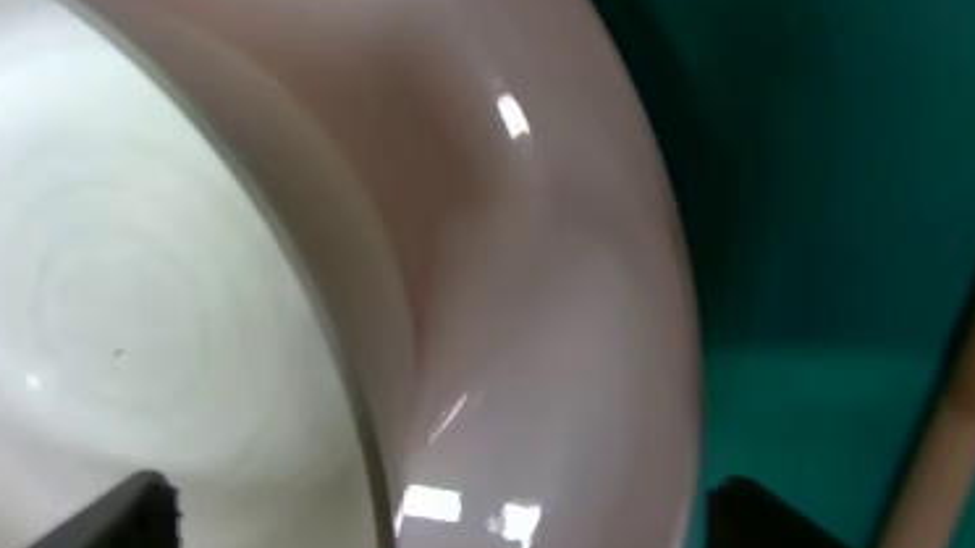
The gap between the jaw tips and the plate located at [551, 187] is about four centimetres.
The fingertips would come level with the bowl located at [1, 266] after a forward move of five centimetres.
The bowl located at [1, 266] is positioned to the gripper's left.
